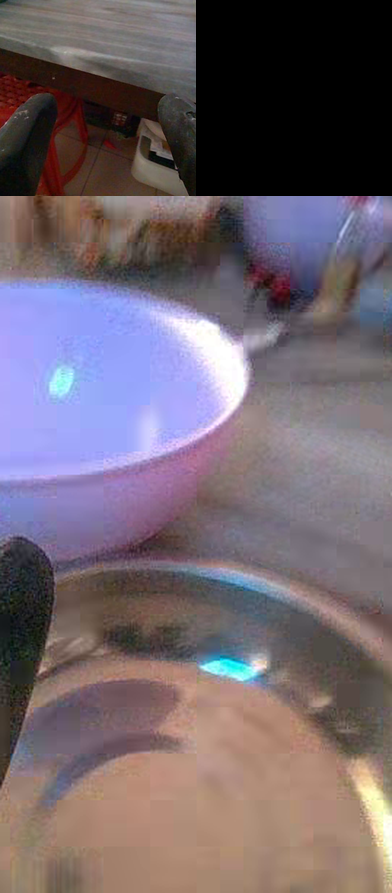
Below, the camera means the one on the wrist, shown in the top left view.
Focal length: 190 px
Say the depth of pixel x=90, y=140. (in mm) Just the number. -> 891
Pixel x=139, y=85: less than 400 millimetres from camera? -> Yes.
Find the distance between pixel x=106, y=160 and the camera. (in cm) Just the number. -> 84
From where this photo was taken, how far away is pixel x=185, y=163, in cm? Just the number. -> 7
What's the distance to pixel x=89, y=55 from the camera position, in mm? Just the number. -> 165
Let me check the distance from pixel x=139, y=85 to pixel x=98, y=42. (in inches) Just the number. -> 2
